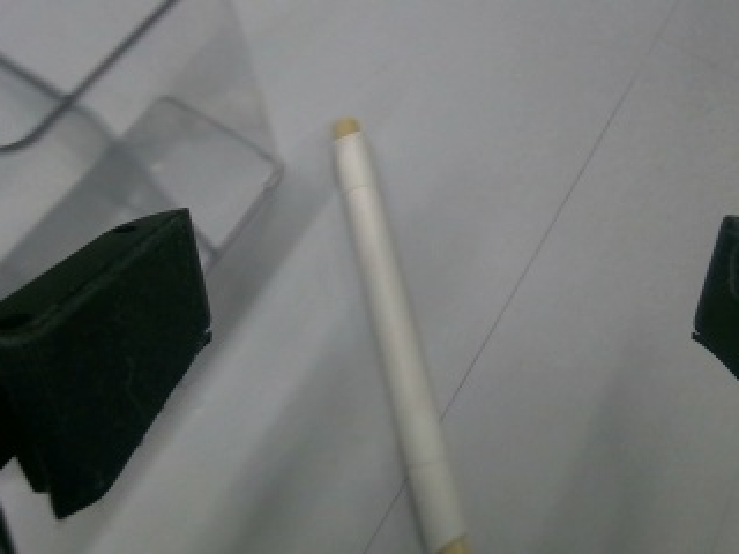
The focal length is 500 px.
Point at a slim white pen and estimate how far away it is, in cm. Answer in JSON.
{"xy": [391, 322], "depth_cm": 16.6}
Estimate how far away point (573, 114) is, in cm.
19.9
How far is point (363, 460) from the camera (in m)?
0.154
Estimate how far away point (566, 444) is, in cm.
16.0
